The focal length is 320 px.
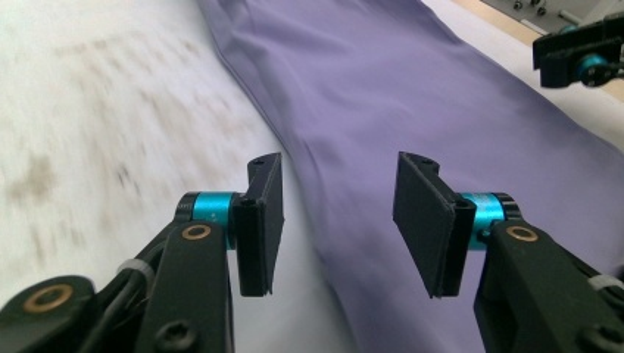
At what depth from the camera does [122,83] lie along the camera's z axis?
17.1cm

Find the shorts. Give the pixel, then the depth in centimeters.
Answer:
(411, 94), 22.3 centimeters

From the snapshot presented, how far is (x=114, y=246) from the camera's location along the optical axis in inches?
4.64

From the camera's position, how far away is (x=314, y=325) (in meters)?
0.116

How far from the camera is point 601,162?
0.214 m

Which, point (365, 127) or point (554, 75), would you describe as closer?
point (365, 127)

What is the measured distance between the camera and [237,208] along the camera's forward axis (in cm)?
7.6

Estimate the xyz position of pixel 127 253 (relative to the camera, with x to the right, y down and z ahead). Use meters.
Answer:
(-0.068, 0.029, 0.117)

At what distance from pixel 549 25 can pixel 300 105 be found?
10.335 feet

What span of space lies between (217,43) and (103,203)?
13.0cm

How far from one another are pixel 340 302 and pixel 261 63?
0.149 m

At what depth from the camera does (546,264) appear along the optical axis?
6.3 cm

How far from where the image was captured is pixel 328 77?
0.210 m

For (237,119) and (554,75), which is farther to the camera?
(554,75)

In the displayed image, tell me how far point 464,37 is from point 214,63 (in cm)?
24.3

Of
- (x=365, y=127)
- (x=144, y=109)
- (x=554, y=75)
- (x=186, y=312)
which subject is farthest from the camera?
(x=554, y=75)

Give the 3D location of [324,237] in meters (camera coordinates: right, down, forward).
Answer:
(0.005, 0.024, 0.128)

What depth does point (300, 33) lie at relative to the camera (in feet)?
0.733
